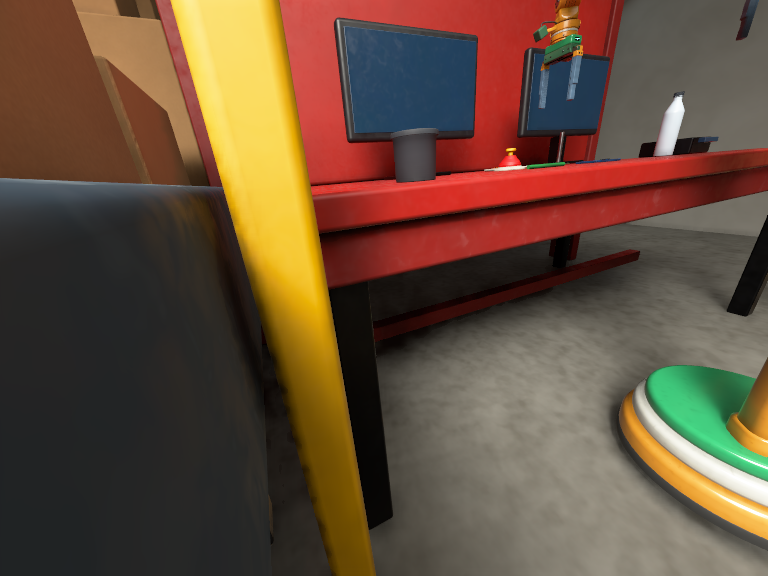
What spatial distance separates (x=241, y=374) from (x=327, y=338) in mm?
72

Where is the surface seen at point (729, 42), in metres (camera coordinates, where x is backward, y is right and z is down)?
(-2.416, 3.043, -2.163)

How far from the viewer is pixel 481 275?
215.3cm

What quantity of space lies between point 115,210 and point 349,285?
0.344 metres

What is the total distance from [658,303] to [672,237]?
184.8 cm

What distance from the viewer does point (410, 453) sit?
32.43 inches

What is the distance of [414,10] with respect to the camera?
1.279m

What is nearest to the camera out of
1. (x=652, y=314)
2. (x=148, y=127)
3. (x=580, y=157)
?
(x=148, y=127)

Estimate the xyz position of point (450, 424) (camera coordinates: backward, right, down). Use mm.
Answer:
(-907, 220, 451)

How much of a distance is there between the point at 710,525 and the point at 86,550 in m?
1.074

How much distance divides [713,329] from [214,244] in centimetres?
198.0

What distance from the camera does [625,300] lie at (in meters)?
1.594

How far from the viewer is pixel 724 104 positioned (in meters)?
2.515

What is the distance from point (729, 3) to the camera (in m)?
2.373

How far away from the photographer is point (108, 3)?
3.749 feet

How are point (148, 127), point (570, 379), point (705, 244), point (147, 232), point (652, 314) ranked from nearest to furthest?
point (147, 232), point (148, 127), point (570, 379), point (652, 314), point (705, 244)

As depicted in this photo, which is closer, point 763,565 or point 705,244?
point 763,565

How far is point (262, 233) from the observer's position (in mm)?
196

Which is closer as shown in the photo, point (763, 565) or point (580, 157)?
point (763, 565)

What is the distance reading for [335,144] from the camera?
1321 mm

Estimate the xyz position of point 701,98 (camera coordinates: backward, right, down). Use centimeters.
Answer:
(-263.1, 304.5, -181.7)

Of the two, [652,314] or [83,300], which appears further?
[652,314]

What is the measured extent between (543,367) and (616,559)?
0.627m
